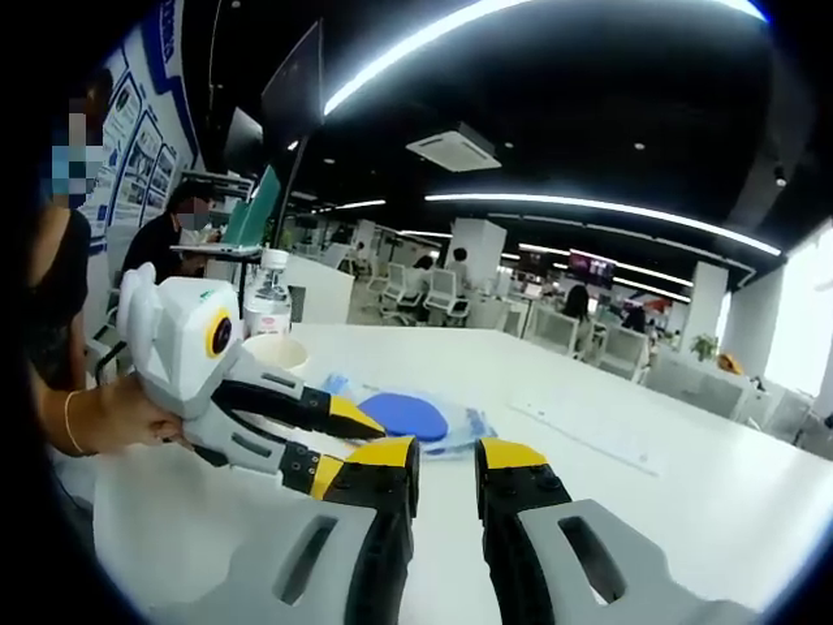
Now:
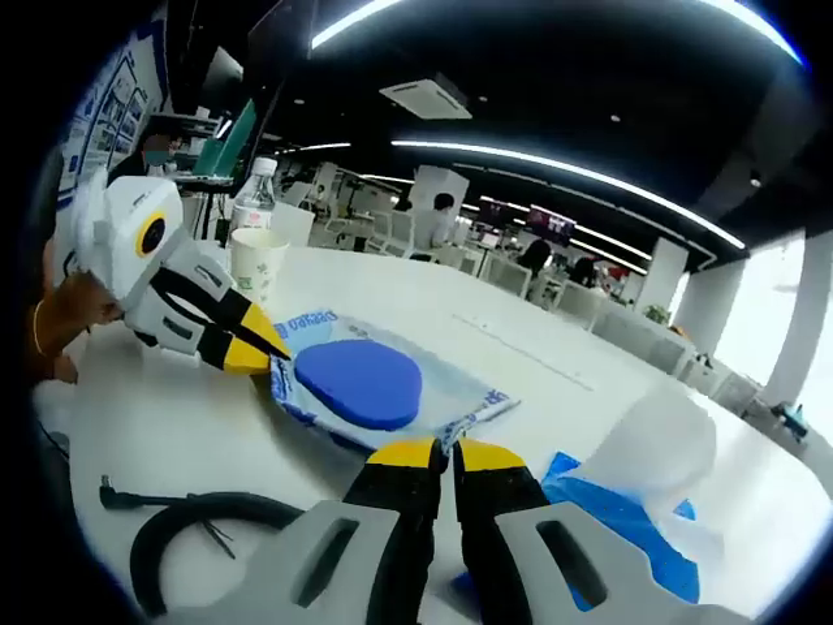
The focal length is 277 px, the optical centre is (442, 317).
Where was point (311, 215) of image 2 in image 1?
[351, 278]
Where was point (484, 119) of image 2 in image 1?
[513, 166]
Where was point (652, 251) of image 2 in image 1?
[693, 277]
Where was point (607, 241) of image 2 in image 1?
[648, 274]
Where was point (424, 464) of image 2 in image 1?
on the gripper
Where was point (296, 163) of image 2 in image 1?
[333, 221]
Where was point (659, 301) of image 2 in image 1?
[705, 329]
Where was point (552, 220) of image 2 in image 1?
[593, 263]
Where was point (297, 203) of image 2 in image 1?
[336, 264]
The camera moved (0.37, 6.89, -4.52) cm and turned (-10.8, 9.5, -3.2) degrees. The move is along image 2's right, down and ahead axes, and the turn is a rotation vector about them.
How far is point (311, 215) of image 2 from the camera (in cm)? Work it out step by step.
In image 1: (351, 278)
Lens distortion: too large to triangulate
Depth by eye ≈ 187.0 cm
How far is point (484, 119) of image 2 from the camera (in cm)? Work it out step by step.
In image 1: (513, 166)
Lens distortion: too large to triangulate
Depth by eye ≈ 311.6 cm
